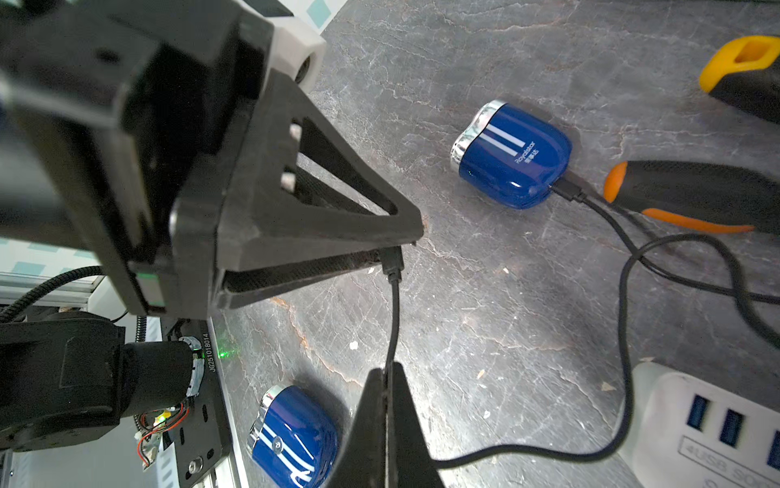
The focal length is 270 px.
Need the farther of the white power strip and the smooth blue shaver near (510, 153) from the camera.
The smooth blue shaver.

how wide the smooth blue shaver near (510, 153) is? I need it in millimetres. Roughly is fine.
64mm.

